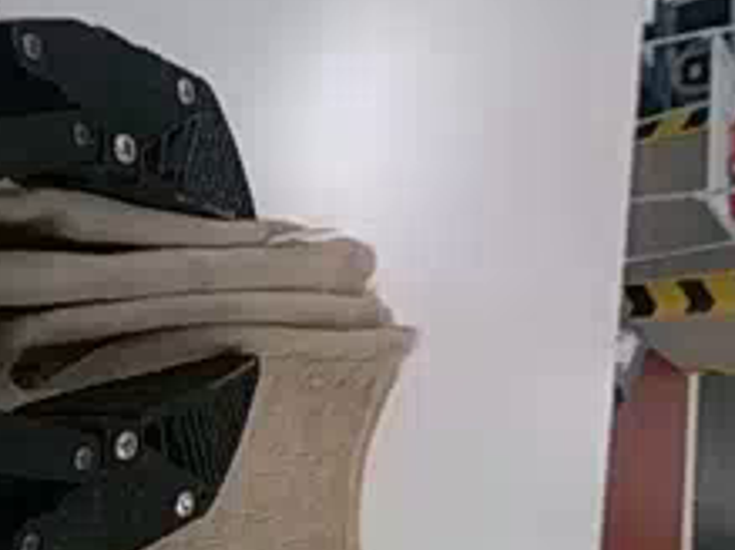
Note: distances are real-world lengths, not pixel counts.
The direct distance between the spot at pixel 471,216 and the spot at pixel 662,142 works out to 2.198 metres.
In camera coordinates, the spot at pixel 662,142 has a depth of 2.353 metres.
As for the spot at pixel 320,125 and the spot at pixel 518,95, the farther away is the spot at pixel 518,95.
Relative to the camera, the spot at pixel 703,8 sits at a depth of 2.399 metres.
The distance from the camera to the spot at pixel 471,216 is 0.411 metres.
